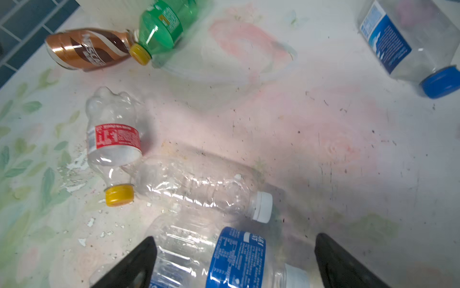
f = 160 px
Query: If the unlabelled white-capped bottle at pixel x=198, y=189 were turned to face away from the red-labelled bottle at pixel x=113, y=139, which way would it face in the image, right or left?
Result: right
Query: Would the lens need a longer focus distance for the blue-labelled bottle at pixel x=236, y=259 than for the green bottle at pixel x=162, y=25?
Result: no
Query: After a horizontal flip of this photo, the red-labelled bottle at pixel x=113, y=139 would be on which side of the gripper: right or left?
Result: right
